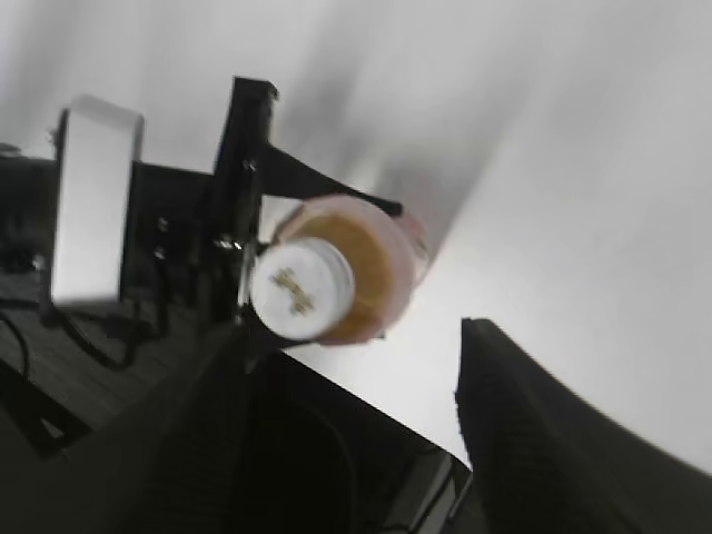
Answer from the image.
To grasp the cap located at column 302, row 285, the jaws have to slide left.
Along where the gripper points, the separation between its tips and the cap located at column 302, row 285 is 0.04 m.
